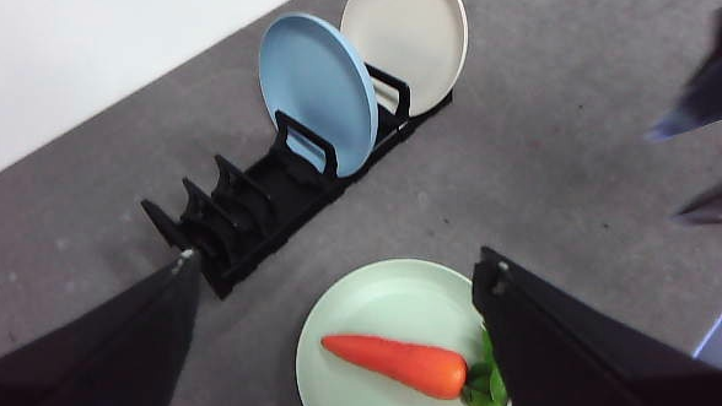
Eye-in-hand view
Operator: the 3d offset from hand to the carrot @ 397,363 in hand frame
(in cm)
Robot: 5.3 cm right, 27.9 cm down, 29.0 cm forward
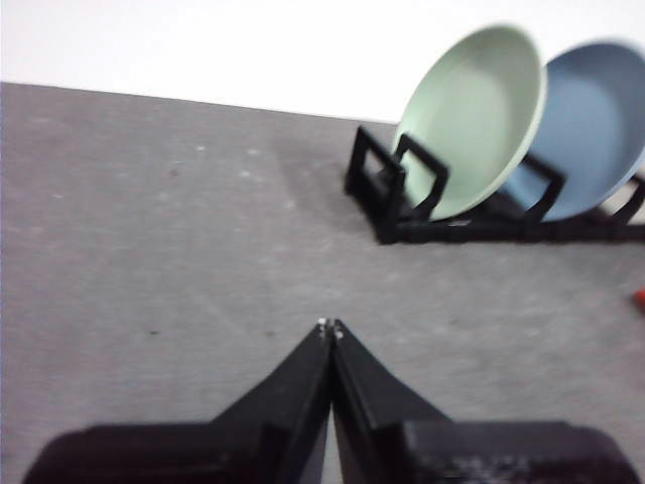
Operator: the 3d offset from hand to the green plate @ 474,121 in hand frame
(in cm)
Robot: 14.8 cm right, 2.3 cm up, 36.9 cm forward
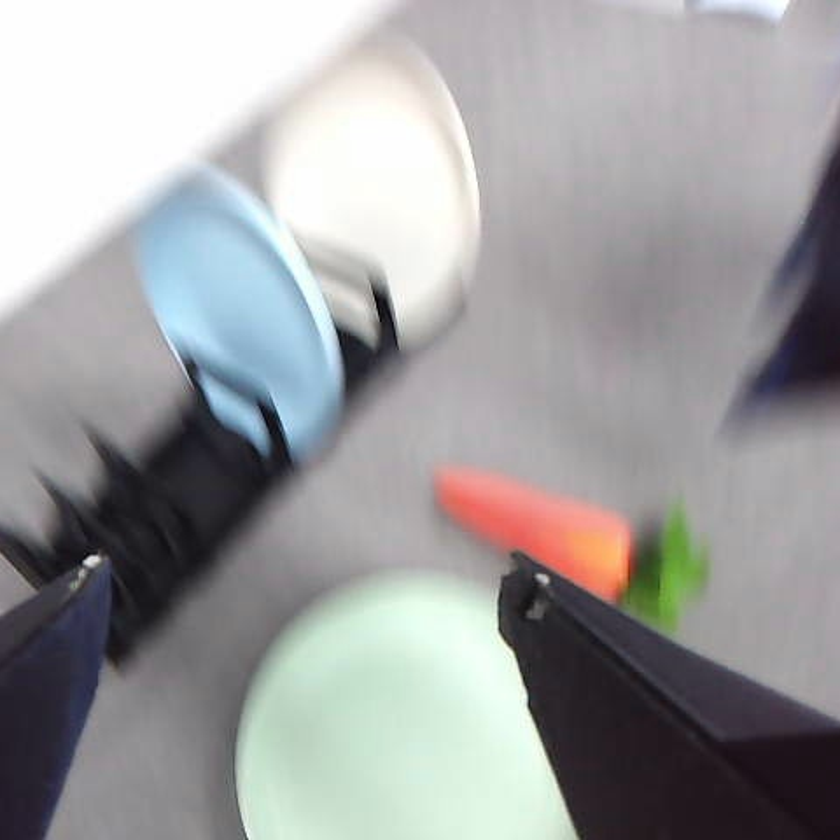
Operator: the 3d offset from hand to the green plate @ 398,718 in hand frame
(in cm)
Robot: 5.4 cm right, 26.2 cm down, 26.9 cm forward
